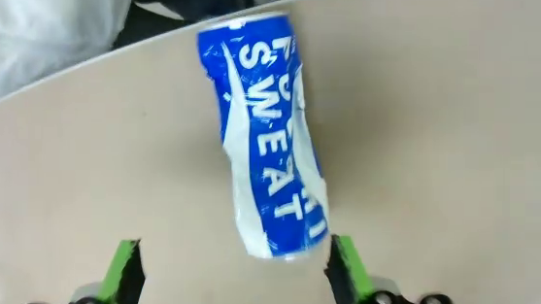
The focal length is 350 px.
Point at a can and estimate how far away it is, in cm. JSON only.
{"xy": [251, 58], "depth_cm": 16.6}
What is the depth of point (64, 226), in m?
0.299
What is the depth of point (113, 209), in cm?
27.4
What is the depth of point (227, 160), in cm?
23.3
